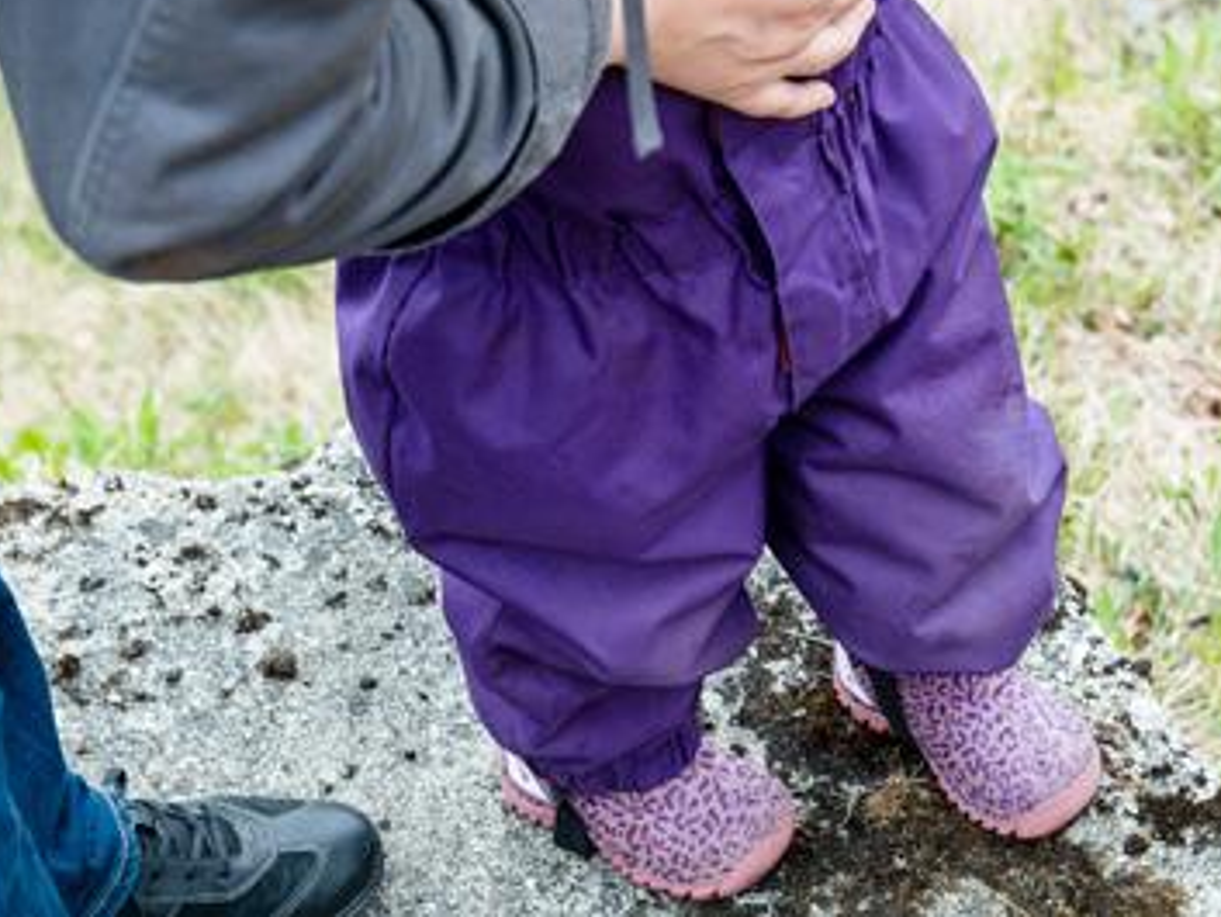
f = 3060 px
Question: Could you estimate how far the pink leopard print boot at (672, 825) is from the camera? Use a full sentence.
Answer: The pink leopard print boot at (672, 825) sits 1.45 m from the camera.

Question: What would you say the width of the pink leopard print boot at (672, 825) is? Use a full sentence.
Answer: Width-wise, the pink leopard print boot at (672, 825) comes in at 0.07 m.

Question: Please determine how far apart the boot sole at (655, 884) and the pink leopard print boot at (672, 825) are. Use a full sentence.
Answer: The boot sole at (655, 884) and the pink leopard print boot at (672, 825) are 0.04 m apart.

